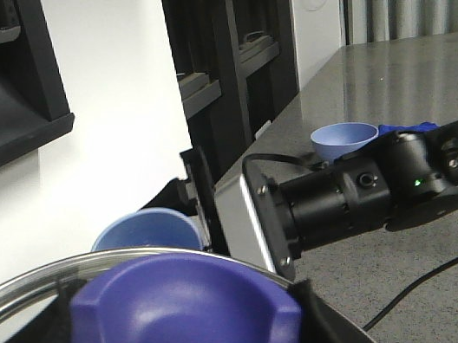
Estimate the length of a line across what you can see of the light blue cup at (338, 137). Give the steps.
Real size ≈ 13.8 cm
Endpoints: (314, 150), (367, 124)
Apparent size = sqrt((367 - 314)^2 + (150 - 124)^2) = 59 px
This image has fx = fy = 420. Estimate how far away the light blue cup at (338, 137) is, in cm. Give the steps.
Distance from the camera = focal length * real size / apparent size = 420 * 13.8 / 59 = 98.2 cm
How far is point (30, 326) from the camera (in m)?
0.082
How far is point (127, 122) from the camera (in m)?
0.728
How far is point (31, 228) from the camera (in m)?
0.567
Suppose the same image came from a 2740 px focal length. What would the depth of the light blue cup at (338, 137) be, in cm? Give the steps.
Distance from the camera = focal length * real size / apparent size = 2740 * 13.8 / 59 = 640.9 cm
